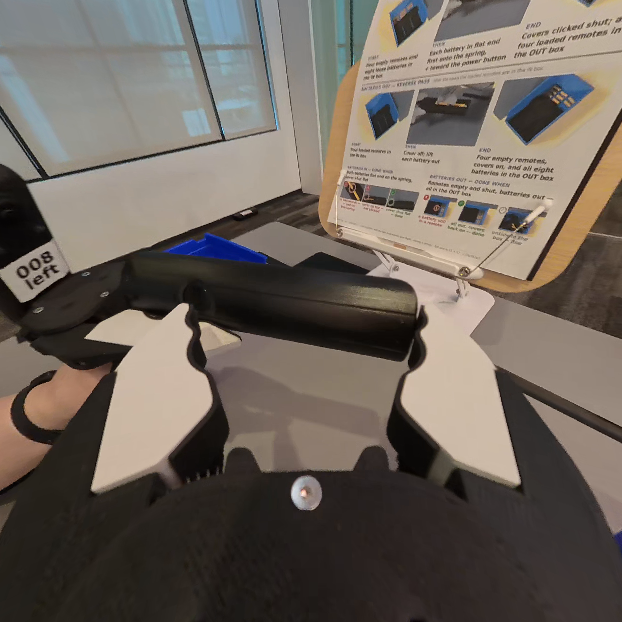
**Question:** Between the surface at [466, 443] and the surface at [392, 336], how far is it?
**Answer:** 2.6 inches

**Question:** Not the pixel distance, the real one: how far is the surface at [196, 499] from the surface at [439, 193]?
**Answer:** 14.4 inches

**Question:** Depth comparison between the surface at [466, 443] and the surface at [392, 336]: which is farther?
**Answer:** The surface at [392, 336]

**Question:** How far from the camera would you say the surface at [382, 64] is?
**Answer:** 13.1 inches

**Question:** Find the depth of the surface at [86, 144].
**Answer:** 82.0 inches

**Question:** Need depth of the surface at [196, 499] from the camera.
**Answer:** 1.9 inches

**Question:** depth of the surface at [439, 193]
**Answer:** 12.4 inches

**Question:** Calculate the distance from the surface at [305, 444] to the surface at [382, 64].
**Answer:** 19.1 inches

